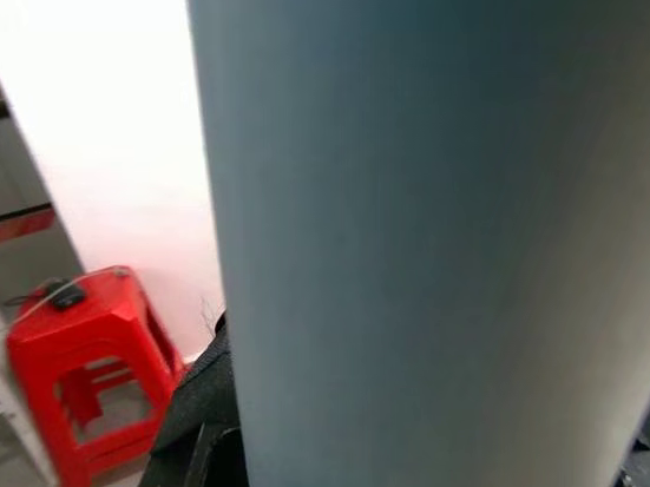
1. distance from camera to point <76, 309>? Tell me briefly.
Seen from the camera, point <76, 309> lies at a depth of 101.7 centimetres.
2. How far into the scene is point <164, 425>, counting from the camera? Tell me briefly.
In camera coordinates, point <164, 425> has a depth of 6.7 centimetres.
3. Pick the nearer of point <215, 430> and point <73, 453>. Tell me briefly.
Point <215, 430> and point <73, 453> differ in depth, and the closer of them is point <215, 430>.
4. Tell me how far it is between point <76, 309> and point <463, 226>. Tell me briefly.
The distance of point <76, 309> from point <463, 226> is about 112.2 centimetres.
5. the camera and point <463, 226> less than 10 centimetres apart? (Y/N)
Y.
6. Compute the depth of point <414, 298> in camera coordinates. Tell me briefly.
Looking through the camera, point <414, 298> is about 4.7 centimetres away.
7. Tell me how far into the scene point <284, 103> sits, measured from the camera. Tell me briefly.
Point <284, 103> appears at a camera distance of 4.4 centimetres.
